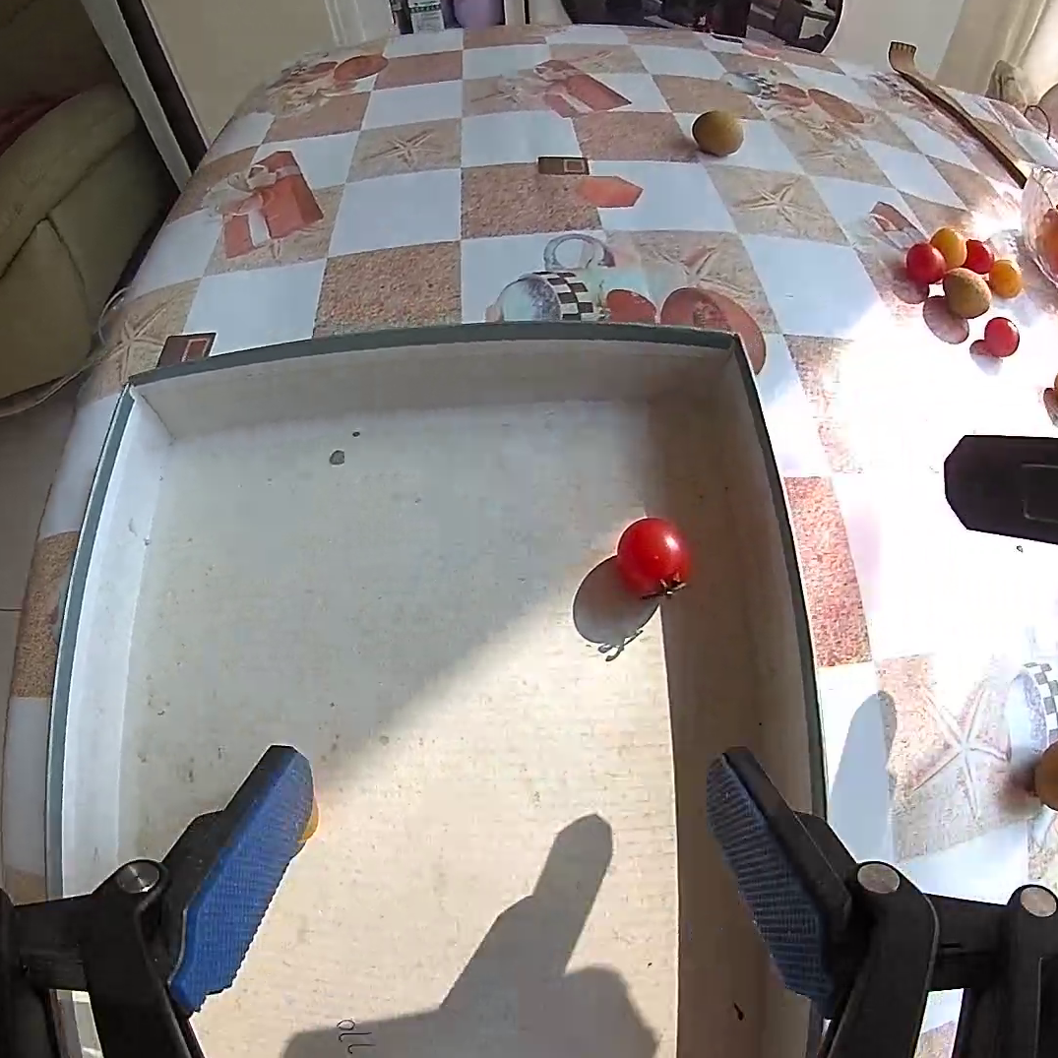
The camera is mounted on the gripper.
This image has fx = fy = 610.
(1) From the camera's view, is the claim 'the brown round fruit @ column 969, row 297 is not right of the small red tomato @ column 652, row 551' mistaken? Format: JSON
Solution: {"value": "yes"}
(2) From the camera's view, which side of the small red tomato @ column 652, row 551 should you push, left or right, to slide it toward the brown round fruit @ column 969, row 297? Format: JSON
Solution: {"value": "left"}
(3) If this photo were turned upside down, which would then appear lower in it: the small red tomato @ column 652, row 551 or the brown round fruit @ column 969, row 297? Format: JSON
Solution: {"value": "the brown round fruit"}
